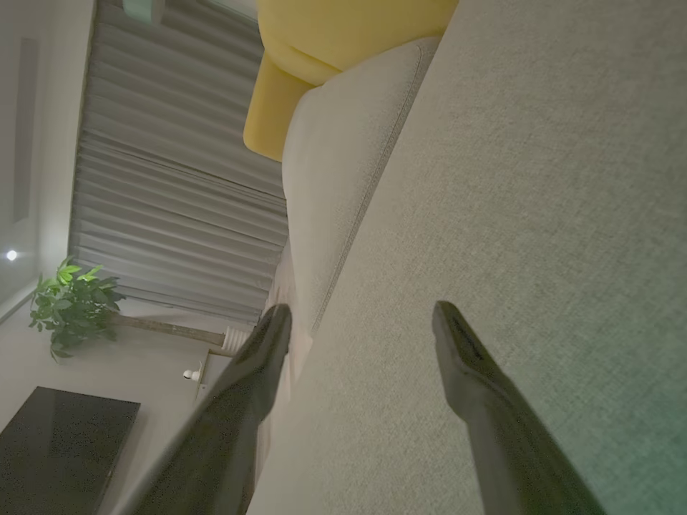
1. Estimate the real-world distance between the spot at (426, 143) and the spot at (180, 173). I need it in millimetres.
about 3705 mm
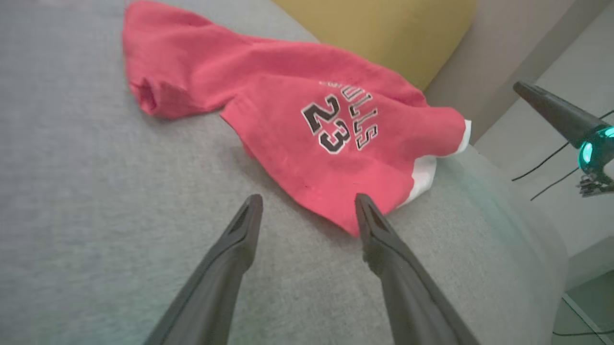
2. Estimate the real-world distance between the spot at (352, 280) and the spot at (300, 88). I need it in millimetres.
about 120 mm
